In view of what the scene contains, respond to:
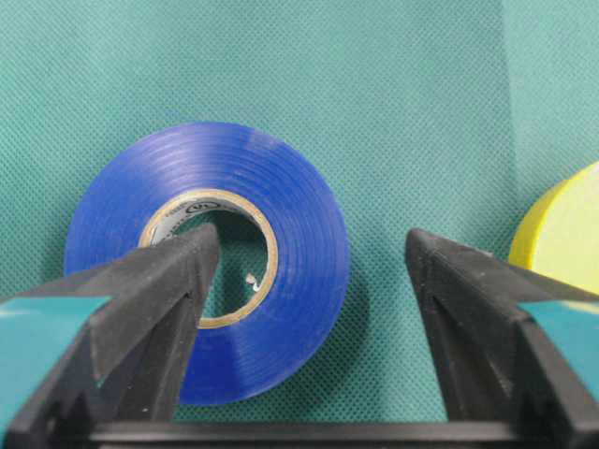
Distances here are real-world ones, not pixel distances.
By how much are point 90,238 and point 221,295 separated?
0.130ft

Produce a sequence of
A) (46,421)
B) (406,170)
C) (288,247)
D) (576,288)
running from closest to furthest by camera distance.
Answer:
1. (46,421)
2. (576,288)
3. (288,247)
4. (406,170)

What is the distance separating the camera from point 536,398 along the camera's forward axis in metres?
0.090

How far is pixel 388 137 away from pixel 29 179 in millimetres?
107

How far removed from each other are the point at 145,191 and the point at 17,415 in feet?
0.253

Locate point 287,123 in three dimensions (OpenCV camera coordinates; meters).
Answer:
(-0.001, -0.029, 0.179)

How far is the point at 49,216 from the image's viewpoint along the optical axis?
17.4 centimetres

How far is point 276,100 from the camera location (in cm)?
18.0

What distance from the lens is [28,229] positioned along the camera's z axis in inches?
6.80

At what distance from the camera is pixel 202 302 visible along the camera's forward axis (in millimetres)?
153

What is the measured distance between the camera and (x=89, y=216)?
153 millimetres

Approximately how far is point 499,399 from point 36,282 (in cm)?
12.7

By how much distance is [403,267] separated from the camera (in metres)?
0.171

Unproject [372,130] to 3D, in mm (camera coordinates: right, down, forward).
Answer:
(24, -27, 178)

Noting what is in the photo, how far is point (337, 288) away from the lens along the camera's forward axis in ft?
0.497

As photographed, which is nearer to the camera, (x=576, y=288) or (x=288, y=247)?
(x=576, y=288)

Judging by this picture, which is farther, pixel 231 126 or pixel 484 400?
pixel 231 126

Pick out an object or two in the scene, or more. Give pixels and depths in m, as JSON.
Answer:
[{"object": "blue tape roll", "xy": [299, 280], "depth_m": 0.152}]
